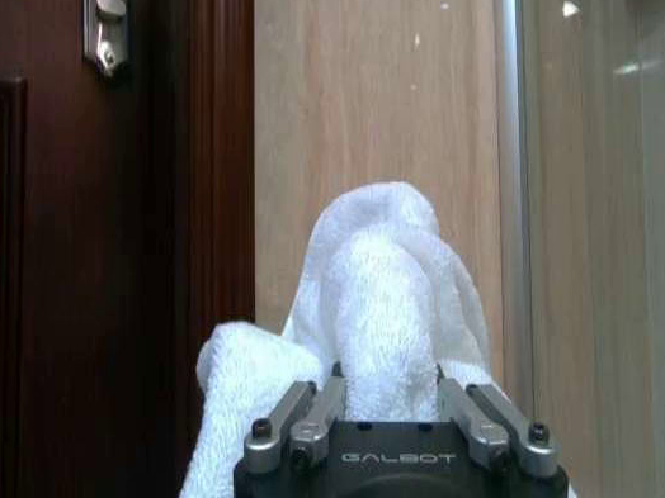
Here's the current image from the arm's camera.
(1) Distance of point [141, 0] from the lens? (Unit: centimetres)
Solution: 49.9 cm
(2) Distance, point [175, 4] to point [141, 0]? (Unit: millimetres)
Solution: 68 mm
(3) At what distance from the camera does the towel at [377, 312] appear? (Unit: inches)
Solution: 7.5 in
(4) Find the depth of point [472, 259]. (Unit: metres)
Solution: 0.686 m
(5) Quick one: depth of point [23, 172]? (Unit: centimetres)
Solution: 44.0 cm
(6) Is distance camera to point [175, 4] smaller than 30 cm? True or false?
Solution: false
